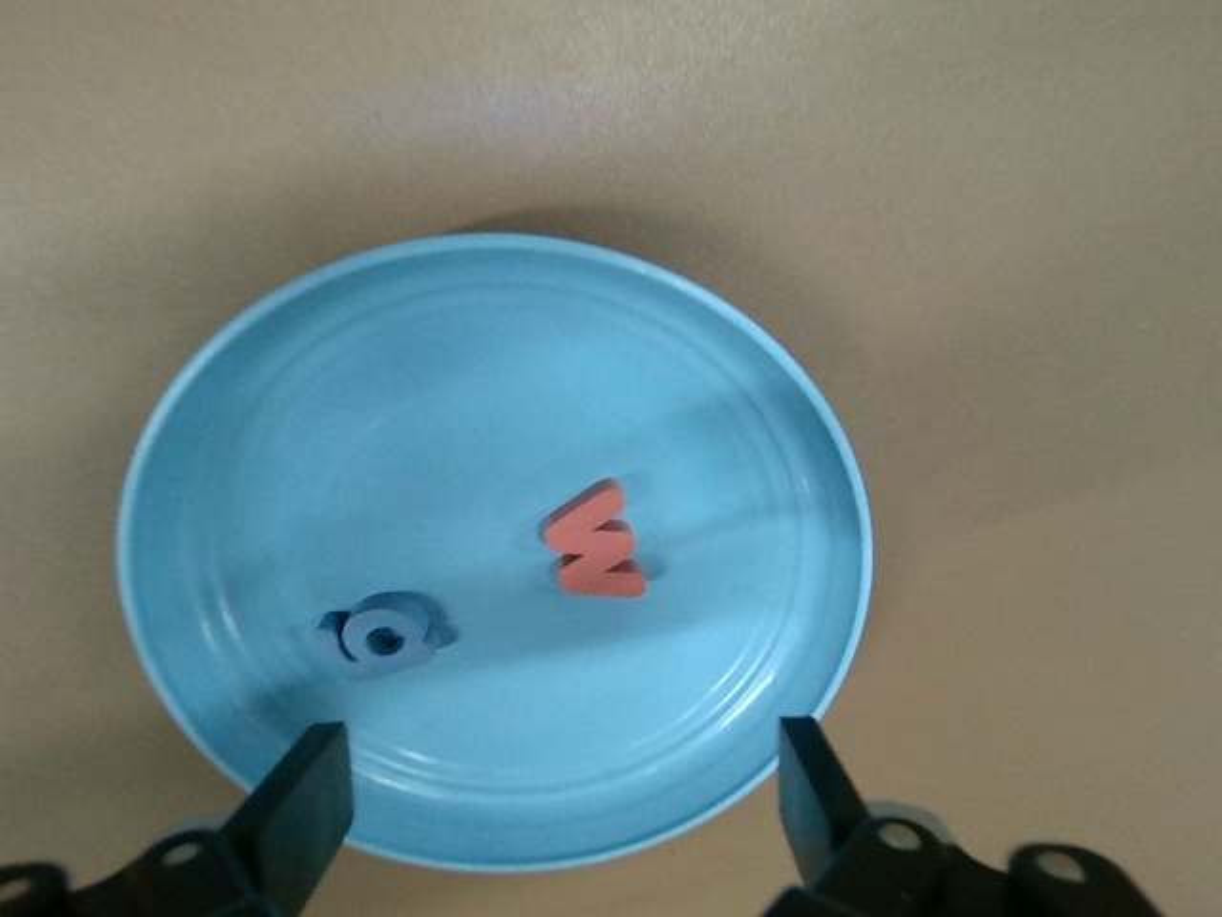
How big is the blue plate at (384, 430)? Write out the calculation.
Real size ≈ 19.3 cm
Edges: (119, 553), (869, 553)
Apparent size = 869 − 119 = 750 px
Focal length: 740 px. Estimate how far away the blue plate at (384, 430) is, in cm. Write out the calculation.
Distance from the camera = focal length × real size / apparent size = 740 × 19.3 / 750 = 19.0 cm
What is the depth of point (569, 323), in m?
0.19
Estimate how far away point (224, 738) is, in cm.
21.1
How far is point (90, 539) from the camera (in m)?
0.21
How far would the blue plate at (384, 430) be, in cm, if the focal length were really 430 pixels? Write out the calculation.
Distance from the camera = focal length × real size / apparent size = 430 × 19.3 / 750 = 11.1 cm
